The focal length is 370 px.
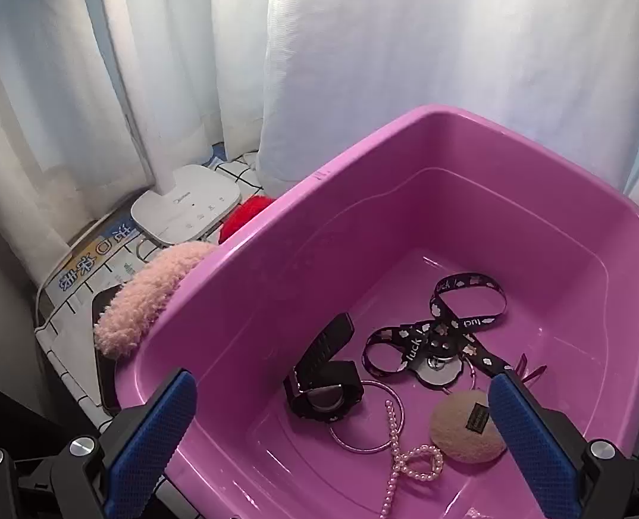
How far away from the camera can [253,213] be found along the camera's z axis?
0.885ft

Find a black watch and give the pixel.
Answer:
[322,387]

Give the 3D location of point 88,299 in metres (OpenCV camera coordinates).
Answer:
(-0.303, 0.049, 0.409)

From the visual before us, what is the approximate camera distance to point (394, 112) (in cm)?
36.5

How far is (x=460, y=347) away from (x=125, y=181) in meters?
0.486

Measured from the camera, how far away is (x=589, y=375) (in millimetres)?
202

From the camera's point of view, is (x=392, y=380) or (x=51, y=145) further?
(x=51, y=145)

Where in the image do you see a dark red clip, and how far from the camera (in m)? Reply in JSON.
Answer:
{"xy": [536, 372], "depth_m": 0.311}

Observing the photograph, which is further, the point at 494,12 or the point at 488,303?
the point at 488,303

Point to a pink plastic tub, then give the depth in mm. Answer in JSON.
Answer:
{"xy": [431, 111], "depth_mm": 304}

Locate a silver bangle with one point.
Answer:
[364, 447]

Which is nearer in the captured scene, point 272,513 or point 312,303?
point 272,513

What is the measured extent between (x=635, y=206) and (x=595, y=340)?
12.3 centimetres

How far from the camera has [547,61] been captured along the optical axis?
8.94 inches

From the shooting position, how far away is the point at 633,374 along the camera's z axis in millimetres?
142

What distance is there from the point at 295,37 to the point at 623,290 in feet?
1.134

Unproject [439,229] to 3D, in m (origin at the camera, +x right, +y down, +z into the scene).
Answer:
(0.134, -0.034, 0.397)

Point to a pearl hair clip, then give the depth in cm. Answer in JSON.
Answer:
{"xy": [406, 465], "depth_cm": 27.9}

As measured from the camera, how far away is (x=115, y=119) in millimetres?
394

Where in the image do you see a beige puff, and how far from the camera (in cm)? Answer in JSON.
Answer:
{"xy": [466, 432], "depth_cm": 26.2}

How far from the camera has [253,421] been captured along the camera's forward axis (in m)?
0.308

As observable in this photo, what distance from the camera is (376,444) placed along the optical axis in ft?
0.975

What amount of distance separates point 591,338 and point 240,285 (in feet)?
0.903
